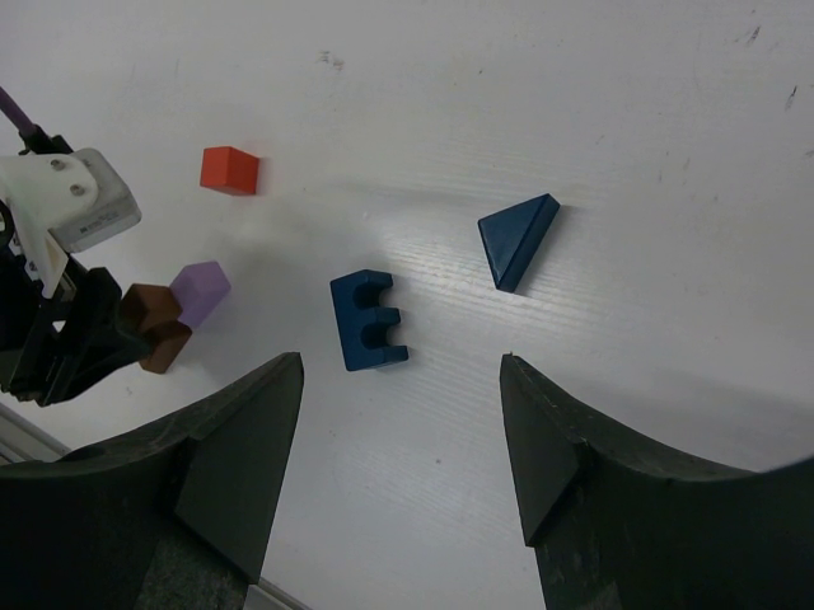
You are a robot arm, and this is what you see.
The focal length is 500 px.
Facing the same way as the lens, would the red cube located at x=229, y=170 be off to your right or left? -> left
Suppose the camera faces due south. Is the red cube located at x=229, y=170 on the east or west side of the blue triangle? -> east
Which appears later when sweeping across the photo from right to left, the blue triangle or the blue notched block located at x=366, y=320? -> the blue notched block
